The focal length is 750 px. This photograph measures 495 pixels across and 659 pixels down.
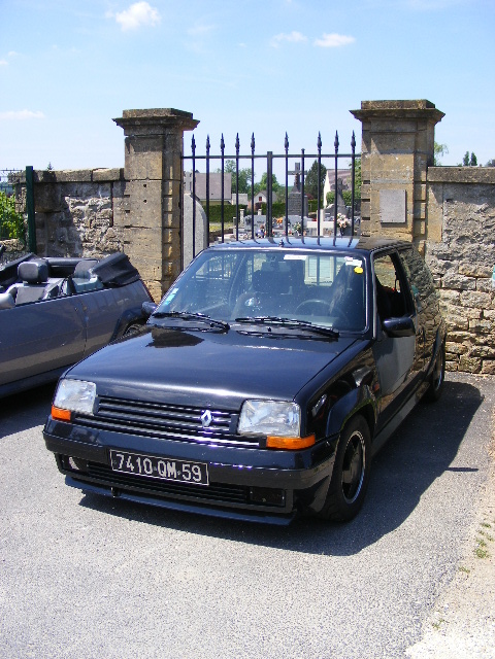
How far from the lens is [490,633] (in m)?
3.16

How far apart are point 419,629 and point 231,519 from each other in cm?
123

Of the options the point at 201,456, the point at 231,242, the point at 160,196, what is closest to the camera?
the point at 201,456

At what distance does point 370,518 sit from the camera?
435 cm

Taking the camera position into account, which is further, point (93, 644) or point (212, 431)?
point (212, 431)

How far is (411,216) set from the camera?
27.5ft

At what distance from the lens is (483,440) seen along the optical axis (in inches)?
234

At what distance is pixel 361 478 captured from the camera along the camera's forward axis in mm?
4383

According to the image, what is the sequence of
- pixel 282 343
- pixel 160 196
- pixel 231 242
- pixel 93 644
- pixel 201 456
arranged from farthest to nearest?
pixel 160 196 > pixel 231 242 > pixel 282 343 > pixel 201 456 > pixel 93 644

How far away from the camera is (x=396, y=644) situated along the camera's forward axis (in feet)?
10.0

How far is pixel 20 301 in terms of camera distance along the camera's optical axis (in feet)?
24.5

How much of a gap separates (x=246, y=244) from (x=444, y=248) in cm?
358

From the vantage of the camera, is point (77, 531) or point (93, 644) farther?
point (77, 531)

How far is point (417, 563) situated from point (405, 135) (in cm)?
572

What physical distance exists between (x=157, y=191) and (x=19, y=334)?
12.3 feet

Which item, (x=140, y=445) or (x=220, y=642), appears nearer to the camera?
(x=220, y=642)

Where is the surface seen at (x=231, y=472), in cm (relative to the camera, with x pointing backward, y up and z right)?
(-372, -71, -8)

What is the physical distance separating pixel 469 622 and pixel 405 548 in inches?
29.0

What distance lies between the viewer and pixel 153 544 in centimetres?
398

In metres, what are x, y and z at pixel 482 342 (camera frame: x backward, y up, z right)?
(-8.23, -0.14, 2.59)

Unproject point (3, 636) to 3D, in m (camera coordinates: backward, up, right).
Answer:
(-3.13, -1.29, -1.02)

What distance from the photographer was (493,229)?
8.03m

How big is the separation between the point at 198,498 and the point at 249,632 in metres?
0.87
